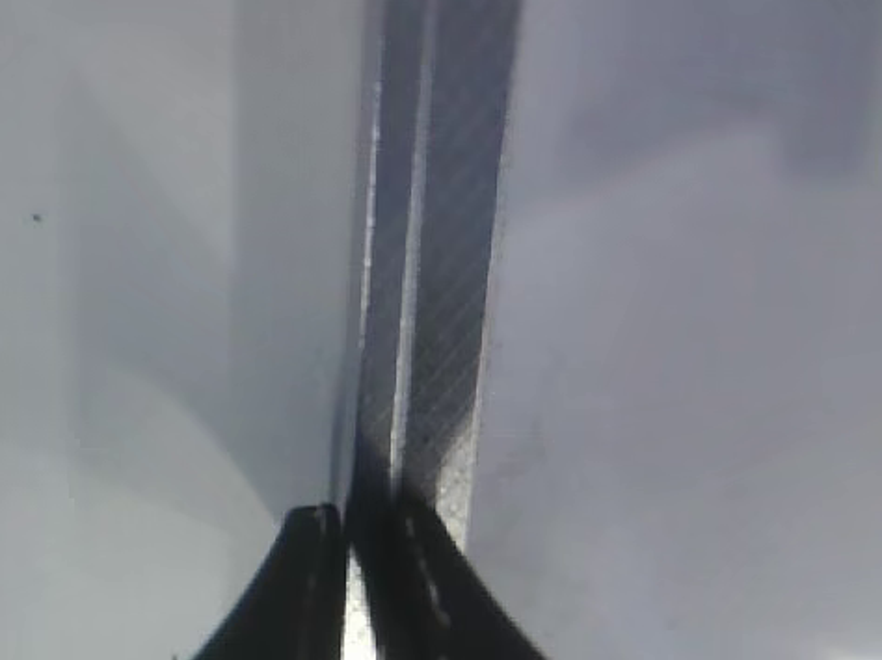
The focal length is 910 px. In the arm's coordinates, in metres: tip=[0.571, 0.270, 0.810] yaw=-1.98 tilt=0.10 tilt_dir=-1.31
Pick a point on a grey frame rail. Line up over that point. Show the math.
Grey frame rail: pixel (445, 194)
Spot straight below the gripper: (357, 539)
Gap right in the image: about 0.012 m
Gap up in the image: about 0.051 m
Image right, in the arm's axes = (cos(yaw), sin(yaw)) = (cos(-1.98), sin(-1.98)) = (-0.398, -0.917)
Image up, in the arm's axes = (-sin(yaw), cos(yaw)) = (0.917, -0.398)
Move = gap right * image right + gap up * image up = 0.012 * (-0.398, -0.917) + 0.051 * (0.917, -0.398) = (0.042, -0.031) m
New position = tip + move = (0.571, 0.270) + (0.042, -0.031) = (0.613, 0.239) m
Length of the move = sqrt(0.042^2 + (-0.031)^2) = 0.052 m
Lined up before the move (within 0.02 m)? 0.052 >= 0.02, so no
